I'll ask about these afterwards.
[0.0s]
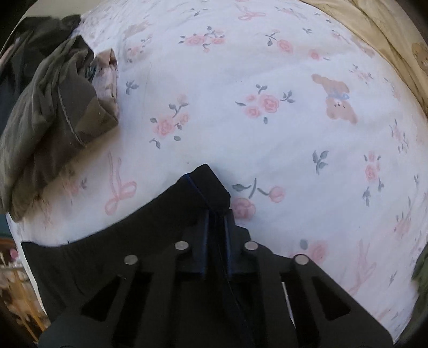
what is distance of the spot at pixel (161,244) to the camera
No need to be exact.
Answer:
10 centimeters
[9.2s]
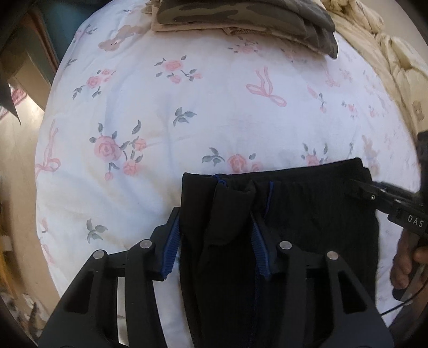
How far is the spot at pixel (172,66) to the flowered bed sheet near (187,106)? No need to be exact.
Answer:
6 centimeters
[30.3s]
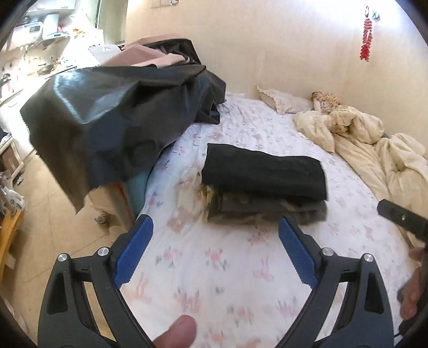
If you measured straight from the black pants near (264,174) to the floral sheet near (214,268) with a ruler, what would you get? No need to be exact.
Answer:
21 centimeters
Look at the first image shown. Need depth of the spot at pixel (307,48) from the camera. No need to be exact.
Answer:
12 centimeters
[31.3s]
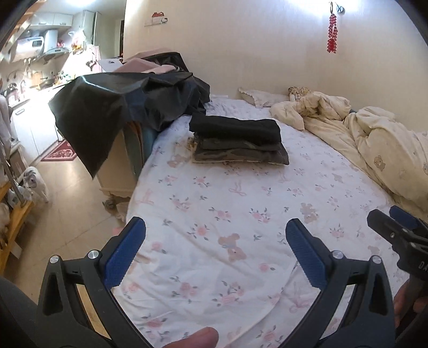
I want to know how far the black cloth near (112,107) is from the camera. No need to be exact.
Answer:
38 centimeters
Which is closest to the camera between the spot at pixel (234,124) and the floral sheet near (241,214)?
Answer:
the floral sheet near (241,214)
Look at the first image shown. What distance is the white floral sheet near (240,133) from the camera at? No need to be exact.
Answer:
10 centimeters
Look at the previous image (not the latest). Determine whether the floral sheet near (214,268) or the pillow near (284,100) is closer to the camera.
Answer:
the floral sheet
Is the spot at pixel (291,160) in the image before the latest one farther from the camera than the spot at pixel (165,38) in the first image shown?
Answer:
yes
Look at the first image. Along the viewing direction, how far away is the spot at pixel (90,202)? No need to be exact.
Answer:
11 centimeters
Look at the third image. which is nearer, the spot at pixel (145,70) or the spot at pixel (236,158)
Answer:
the spot at pixel (236,158)
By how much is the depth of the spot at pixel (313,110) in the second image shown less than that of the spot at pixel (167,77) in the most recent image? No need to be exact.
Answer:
55 centimeters
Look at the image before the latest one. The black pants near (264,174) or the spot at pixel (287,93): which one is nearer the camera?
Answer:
the black pants near (264,174)
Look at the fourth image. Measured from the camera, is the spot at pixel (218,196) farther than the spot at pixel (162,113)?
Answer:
no
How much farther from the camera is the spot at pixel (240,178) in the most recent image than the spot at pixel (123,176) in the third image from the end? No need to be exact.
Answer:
39 centimeters
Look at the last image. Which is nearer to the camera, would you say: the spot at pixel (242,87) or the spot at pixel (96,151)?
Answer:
the spot at pixel (96,151)
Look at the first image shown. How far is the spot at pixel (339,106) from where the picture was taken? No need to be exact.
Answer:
10 centimeters
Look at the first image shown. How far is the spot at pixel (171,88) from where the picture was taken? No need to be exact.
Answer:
12 centimeters
